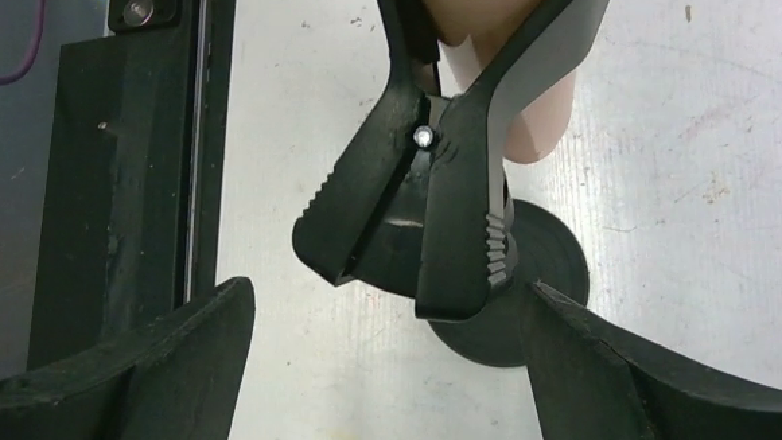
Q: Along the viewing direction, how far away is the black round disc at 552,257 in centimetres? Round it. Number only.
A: 34
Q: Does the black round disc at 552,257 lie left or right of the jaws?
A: right
